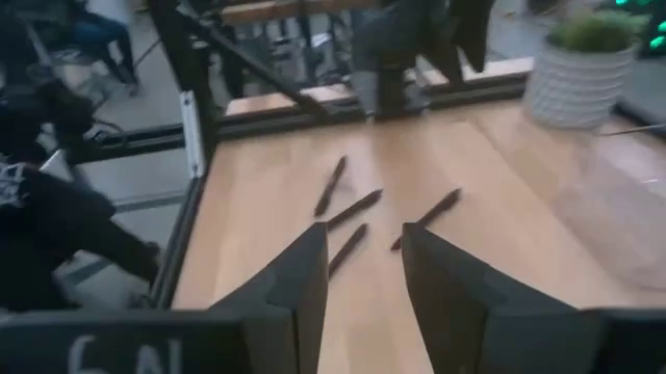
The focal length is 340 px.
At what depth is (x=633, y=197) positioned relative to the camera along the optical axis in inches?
17.39

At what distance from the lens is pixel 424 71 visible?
0.80 m

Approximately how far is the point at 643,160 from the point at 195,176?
710mm

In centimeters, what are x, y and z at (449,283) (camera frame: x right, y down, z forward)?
(2.5, 2.1, 7.2)

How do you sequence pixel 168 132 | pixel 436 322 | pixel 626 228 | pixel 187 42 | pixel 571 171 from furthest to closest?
pixel 168 132
pixel 187 42
pixel 571 171
pixel 626 228
pixel 436 322

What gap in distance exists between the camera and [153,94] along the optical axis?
3.11 metres

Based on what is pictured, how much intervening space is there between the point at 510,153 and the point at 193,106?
56.1 cm

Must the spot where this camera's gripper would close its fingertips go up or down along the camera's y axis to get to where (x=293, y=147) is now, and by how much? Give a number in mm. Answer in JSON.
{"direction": "up", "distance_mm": 93}

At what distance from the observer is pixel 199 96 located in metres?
0.63

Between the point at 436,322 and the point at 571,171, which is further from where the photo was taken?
the point at 571,171

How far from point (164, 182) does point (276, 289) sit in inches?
27.51

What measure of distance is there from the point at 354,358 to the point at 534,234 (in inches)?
10.56

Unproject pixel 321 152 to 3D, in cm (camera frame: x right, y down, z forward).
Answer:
(-2.4, -6.2, 61.5)

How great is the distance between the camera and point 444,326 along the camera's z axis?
74 mm

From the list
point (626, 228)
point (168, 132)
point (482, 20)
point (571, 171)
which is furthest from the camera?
point (168, 132)

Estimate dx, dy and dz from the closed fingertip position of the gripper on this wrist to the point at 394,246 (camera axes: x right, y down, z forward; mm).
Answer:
(64, 56, 307)

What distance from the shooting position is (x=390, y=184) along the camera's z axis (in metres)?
0.52

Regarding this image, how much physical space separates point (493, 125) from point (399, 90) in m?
0.19

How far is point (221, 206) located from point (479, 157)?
1.389 ft

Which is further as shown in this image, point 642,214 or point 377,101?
point 377,101

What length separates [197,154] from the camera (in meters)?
0.61

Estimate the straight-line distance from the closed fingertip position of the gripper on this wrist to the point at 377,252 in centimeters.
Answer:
31.8

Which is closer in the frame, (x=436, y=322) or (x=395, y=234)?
(x=436, y=322)

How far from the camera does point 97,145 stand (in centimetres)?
65.7

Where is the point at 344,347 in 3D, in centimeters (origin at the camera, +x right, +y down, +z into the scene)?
(1.1, 15.8, 32.8)

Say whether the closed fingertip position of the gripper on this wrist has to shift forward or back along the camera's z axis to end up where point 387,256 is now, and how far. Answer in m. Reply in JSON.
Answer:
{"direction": "forward", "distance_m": 0.304}

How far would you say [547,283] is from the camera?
1.178ft
